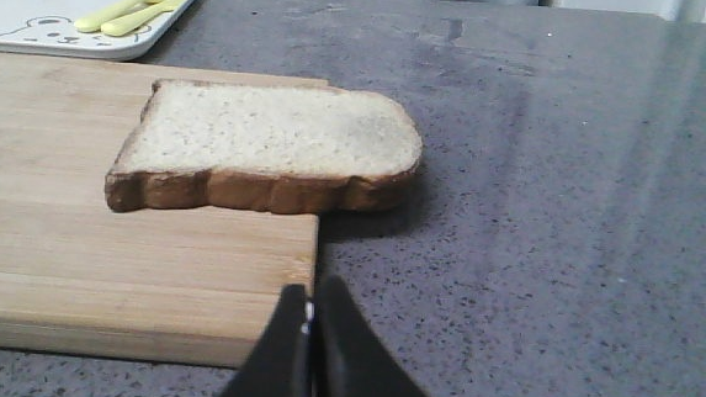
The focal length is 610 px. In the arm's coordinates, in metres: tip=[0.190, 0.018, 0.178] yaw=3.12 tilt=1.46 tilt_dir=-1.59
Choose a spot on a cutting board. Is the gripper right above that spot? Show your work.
Cutting board: at (28, 264)
Where the gripper would land: below the picture
Error right in the picture ≈ -0.103 m
Error up in the picture ≈ 0.088 m
Picture right, in the arm's axes = (cos(yaw), sin(yaw)) = (cos(3.12), sin(3.12)) = (-1.000, 0.022)
Picture up, in the arm's axes = (-sin(yaw), cos(yaw)) = (-0.022, -1.000)
Move = error right × picture right + error up × picture up = -0.103 × (-1.000, 0.022) + 0.088 × (-0.022, -1.000) = (0.101, -0.090) m
Goal = tip + move = (0.190, 0.018) + (0.101, -0.090) = (0.291, -0.072) m
Distance to move = √(0.101² + (-0.090)²) = 0.135 m
Lined up (within 0.02 m)? 0.135 ≥ 0.02, so no
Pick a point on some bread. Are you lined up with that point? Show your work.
Bread: at (277, 149)
Where the gripper would land: below the picture
Error right in the picture ≈ -0.017 m
Error up in the picture ≈ 0.157 m
Picture right, in the arm's axes = (cos(yaw), sin(yaw)) = (cos(3.12), sin(3.12)) = (-1.000, 0.022)
Picture up, in the arm's axes = (-sin(yaw), cos(yaw)) = (-0.022, -1.000)
Move = error right × picture right + error up × picture up = -0.017 × (-1.000, 0.022) + 0.157 × (-0.022, -1.000) = (0.014, -0.157) m
Goal = tip + move = (0.190, 0.018) + (0.014, -0.157) = (0.204, -0.139) m
Distance to move = √(0.014² + (-0.157)²) = 0.158 m
Lined up (within 0.02 m)? 0.158 ≥ 0.02, so no
